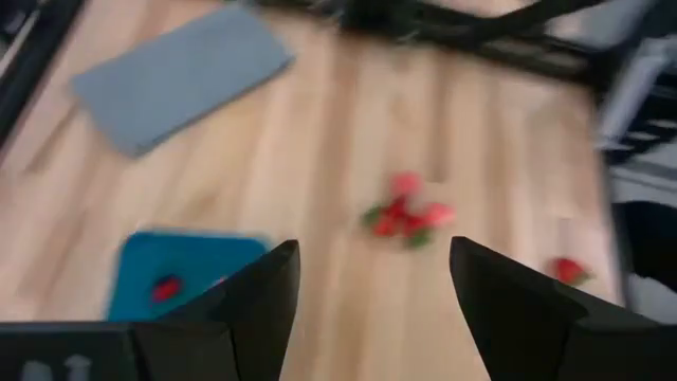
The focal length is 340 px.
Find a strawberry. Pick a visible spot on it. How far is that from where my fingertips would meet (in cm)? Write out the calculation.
Where the fingertips would meet: pixel (373, 253), depth ≈ 11.0 cm
Strawberry: pixel (572, 275), depth ≈ 41.7 cm
Ahead = object depth - fingertip depth = 41.7 - 11.0 = 30.7 cm
Right of the fingertips ≈ 27.3 cm
Down from the fingertips ≈ 8.1 cm
Total distance = √(ahead² + right² + down²) = √(30.7² + 27.3² + 8.1²) = 41.9 cm
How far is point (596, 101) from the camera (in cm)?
51.8
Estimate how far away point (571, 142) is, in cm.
49.2
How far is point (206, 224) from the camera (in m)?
0.36
